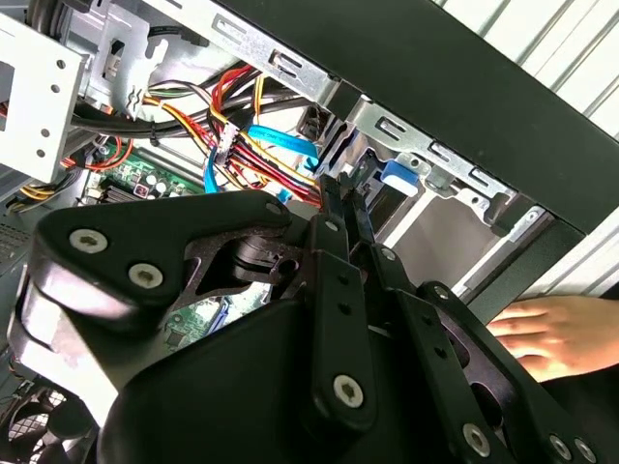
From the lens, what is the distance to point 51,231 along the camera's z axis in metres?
0.068

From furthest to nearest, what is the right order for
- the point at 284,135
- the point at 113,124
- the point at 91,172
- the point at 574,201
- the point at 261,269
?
the point at 91,172 > the point at 113,124 > the point at 284,135 > the point at 574,201 > the point at 261,269

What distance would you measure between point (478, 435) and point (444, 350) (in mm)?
22

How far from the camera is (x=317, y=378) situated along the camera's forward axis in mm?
64

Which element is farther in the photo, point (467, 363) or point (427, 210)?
point (427, 210)

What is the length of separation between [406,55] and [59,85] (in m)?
0.131

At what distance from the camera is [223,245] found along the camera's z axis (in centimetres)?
10.9

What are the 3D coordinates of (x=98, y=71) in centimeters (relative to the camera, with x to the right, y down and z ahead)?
(-13.2, -10.0, 23.8)

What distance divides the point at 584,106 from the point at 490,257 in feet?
0.740

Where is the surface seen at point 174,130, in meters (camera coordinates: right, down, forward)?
(-0.093, -0.070, 0.265)

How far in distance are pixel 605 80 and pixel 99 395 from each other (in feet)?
1.289

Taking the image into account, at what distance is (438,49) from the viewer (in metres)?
0.131

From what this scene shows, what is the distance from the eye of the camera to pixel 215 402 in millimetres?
60

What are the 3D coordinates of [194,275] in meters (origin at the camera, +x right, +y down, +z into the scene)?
(-0.028, 0.011, 0.095)

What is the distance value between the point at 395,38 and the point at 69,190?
319 millimetres

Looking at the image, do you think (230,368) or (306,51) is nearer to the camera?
(230,368)

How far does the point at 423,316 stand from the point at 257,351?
45 mm

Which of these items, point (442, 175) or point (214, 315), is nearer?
point (442, 175)

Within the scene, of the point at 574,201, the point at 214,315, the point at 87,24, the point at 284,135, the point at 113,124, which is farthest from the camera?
the point at 214,315

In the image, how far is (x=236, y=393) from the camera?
6.3cm

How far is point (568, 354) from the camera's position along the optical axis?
39.0 centimetres

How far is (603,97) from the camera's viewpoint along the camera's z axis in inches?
12.22

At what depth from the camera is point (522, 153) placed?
0.151 meters
